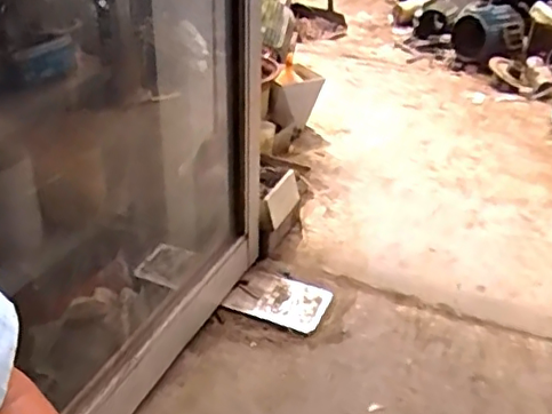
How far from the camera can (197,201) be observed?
1.373 m

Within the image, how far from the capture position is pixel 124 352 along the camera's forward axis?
3.255ft

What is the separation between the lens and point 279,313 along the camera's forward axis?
127.1 cm

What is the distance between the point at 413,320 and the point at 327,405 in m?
0.275

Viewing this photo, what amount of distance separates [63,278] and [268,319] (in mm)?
485

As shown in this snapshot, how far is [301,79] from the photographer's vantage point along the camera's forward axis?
6.440ft

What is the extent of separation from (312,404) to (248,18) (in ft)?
2.146

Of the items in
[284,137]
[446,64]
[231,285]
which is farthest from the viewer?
[446,64]

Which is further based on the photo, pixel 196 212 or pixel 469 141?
pixel 469 141

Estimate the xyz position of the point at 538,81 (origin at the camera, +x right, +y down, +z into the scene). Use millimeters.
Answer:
(907, -432, 2304)

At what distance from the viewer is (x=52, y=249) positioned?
2.950 ft

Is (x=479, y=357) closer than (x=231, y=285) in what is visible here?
Yes

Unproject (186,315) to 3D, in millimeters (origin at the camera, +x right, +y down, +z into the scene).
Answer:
(-171, 208, 1248)

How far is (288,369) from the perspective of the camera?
1.151m

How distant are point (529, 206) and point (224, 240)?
0.776m

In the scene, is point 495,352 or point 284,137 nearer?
point 495,352

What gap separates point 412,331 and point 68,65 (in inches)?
30.38

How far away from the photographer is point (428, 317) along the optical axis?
1.259 m

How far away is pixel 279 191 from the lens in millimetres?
1512

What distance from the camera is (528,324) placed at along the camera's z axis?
1.247 m

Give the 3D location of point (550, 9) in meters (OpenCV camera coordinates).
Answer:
(1.035, -0.744, 2.524)

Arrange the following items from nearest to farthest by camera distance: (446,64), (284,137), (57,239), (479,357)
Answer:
(57,239) < (479,357) < (284,137) < (446,64)

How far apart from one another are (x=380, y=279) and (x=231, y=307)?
1.106ft
